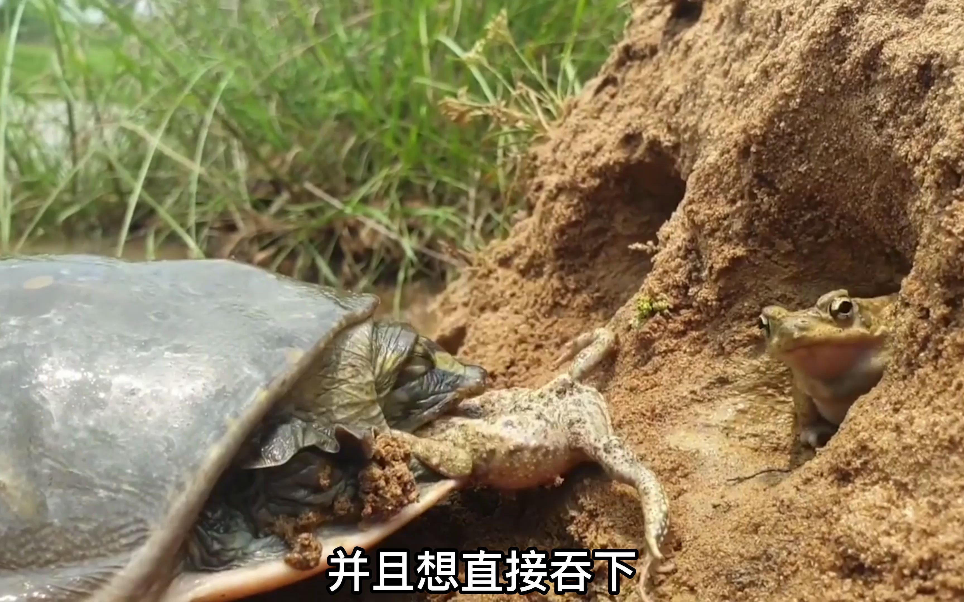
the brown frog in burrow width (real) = 0.039 metres.
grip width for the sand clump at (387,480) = 0.018 metres.
